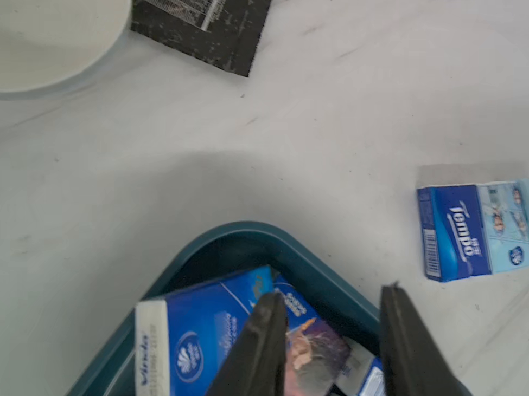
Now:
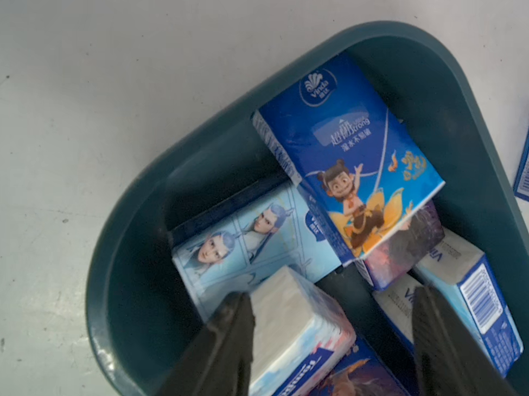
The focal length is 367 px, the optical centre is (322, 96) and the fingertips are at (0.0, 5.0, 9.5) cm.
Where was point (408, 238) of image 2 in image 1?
[314, 367]
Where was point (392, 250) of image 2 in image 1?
[303, 384]
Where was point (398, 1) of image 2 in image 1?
[261, 175]
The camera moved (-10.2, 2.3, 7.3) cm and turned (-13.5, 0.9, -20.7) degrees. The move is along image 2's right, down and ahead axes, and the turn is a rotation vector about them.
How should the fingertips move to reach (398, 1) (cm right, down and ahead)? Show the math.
Match in image 1: (261, 175)
Lens distortion: small
Corrected for the turn = (261, 175) rotated by (13.5, -0.9, 20.7) degrees = (248, 62)
Shift in x = 248 - 398 = -150 px
Pixels from centre = 248 - 322 = -74 px
Depth = (focal length × move right - pixels from centre × move ahead) / shift = (367 × (-10.2) - (-74) × 7.3) / (-150) = (-3743.4 - (-540.2)) / (-150) = -3203.2 / (-150) = 21.4 cm
Right of the camera ≈ 4.4 cm
Down from the camera ≈ -5.2 cm
From the fingertips = (right, down, depth) - fingertips = (4.4, -5.2, 21.4) - (0.0, 5.0, 9.5) = (4.4, -10.2, 11.9) cm
Between the fingers? no
